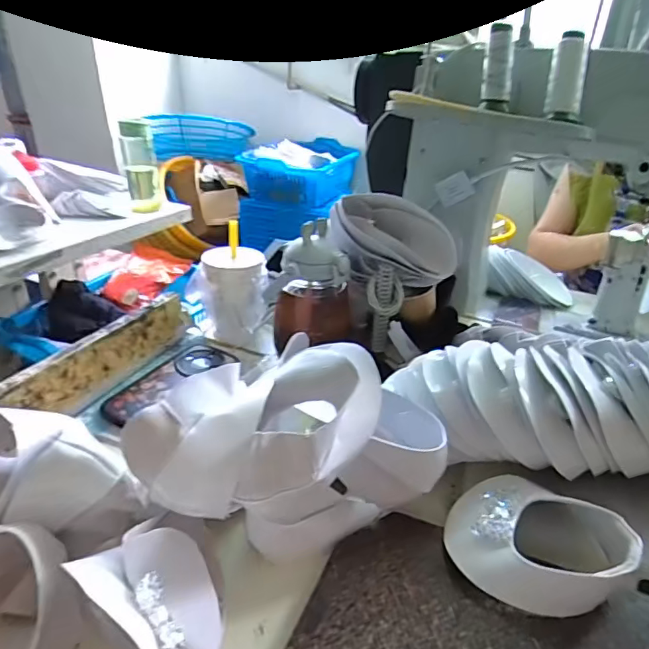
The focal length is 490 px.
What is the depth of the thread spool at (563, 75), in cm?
64.1
